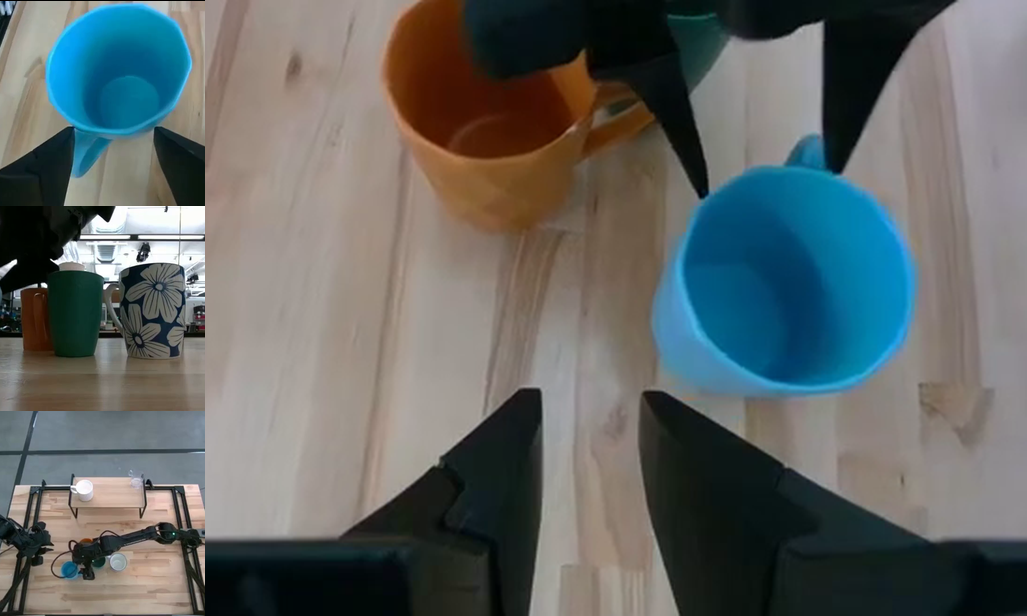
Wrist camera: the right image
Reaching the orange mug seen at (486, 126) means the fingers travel 3.9 centimeters to the left, 3.6 centimeters up and 24.7 centimeters forward.
